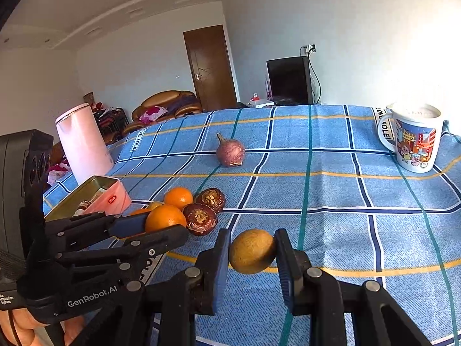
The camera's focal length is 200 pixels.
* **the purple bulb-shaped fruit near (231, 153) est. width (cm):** 4.9
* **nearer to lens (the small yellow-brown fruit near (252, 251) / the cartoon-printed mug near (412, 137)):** small yellow-brown fruit
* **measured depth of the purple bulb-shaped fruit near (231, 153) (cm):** 31.6
